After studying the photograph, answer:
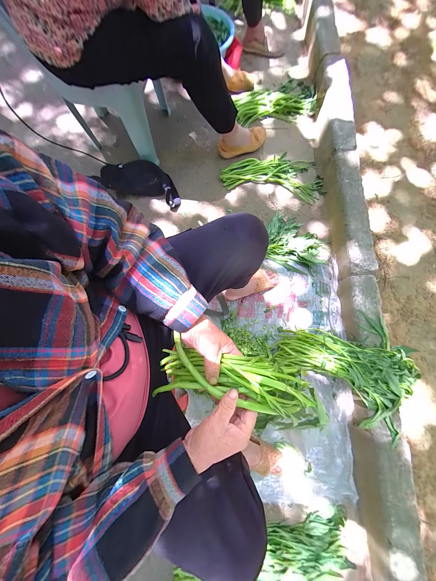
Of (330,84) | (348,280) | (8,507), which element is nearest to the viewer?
(8,507)

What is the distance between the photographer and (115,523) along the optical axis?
0.230 meters

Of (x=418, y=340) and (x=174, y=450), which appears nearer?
(x=174, y=450)

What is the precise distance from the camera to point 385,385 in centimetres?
63.1

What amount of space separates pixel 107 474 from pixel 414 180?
1444 millimetres

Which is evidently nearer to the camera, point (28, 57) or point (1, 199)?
point (1, 199)

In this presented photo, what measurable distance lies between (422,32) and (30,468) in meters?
2.238

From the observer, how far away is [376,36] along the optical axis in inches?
45.76

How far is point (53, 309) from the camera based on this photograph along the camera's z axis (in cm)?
19.4

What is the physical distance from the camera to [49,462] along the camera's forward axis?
19.0 centimetres

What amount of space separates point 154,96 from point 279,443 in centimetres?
164.6

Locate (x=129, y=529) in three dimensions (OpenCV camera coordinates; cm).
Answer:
(-9.9, 26.7, 23.1)

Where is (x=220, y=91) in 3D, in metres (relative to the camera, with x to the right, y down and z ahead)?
(0.009, -0.658, 0.684)

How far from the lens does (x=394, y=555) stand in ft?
1.931

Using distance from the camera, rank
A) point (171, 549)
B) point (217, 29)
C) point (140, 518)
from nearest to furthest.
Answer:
point (140, 518) → point (171, 549) → point (217, 29)

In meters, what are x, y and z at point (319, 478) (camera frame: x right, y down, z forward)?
(0.350, 0.649, 0.714)

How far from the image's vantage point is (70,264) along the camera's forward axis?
0.238m

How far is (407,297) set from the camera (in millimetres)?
825

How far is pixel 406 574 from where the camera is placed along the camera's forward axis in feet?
1.892

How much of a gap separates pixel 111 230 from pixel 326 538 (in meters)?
1.084

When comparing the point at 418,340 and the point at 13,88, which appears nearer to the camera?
the point at 418,340

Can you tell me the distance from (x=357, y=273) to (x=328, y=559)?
0.944 m

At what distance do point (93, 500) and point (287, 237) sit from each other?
2.956 feet
